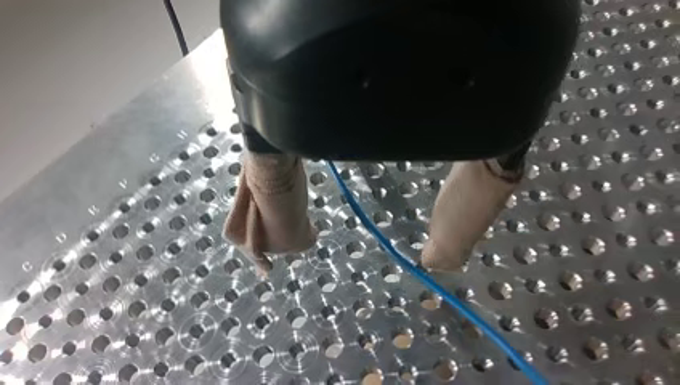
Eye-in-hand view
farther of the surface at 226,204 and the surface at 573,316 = The surface at 226,204.
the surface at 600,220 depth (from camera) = 0.213 m.
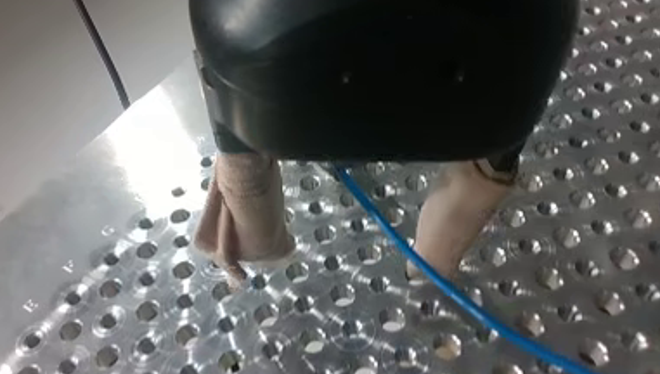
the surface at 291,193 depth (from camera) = 0.224 m.
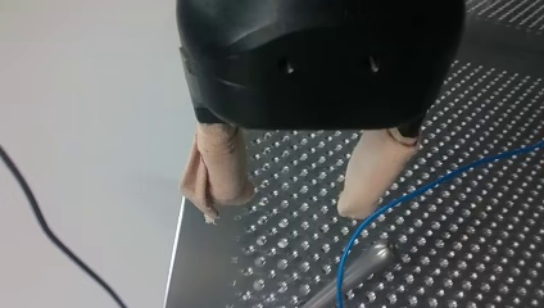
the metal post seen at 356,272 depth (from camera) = 0.221 m.
